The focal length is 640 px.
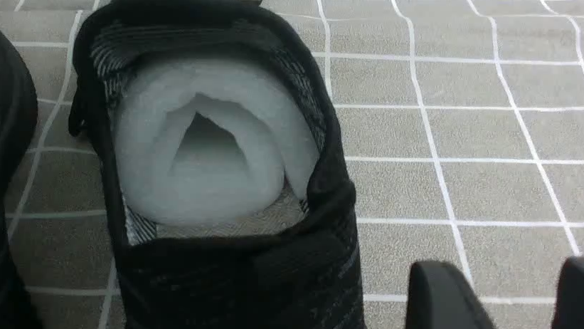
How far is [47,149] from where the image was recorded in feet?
1.084

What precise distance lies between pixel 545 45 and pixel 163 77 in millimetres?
267

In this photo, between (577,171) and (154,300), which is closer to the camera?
(154,300)

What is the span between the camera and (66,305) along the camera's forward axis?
0.261 m

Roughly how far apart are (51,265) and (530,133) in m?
0.245

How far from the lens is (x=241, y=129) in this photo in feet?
0.803

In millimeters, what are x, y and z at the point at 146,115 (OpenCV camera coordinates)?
(-54, -18, 236)

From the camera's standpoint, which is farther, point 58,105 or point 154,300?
point 58,105

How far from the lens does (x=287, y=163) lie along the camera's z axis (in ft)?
0.819

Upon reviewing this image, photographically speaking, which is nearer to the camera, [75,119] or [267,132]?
[267,132]

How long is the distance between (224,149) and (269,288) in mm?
90

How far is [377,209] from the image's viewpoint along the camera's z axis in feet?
0.999

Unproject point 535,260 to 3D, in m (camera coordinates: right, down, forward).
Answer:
(0.103, 0.041, 0.284)

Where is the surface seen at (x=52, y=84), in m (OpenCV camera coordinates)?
(-0.140, -0.047, 0.371)

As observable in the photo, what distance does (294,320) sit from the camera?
18.2cm

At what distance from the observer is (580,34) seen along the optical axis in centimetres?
41.7

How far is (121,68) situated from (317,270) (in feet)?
0.375

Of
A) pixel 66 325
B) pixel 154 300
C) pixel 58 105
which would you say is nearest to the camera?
pixel 154 300

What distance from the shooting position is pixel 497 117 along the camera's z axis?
0.355 m

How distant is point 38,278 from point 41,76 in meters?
0.152

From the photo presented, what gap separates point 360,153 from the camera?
0.333m

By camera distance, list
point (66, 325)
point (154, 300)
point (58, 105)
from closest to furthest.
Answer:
point (154, 300), point (66, 325), point (58, 105)

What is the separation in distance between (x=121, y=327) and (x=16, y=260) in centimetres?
6.3
